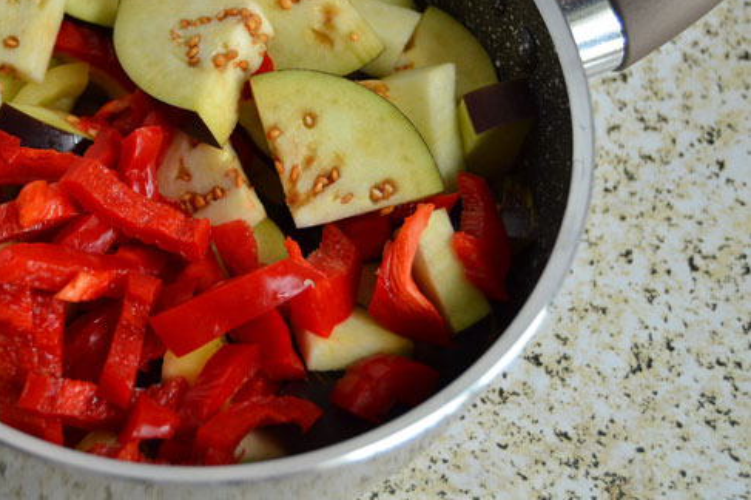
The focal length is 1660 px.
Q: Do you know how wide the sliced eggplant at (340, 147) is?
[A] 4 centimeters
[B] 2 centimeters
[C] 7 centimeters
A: [A]
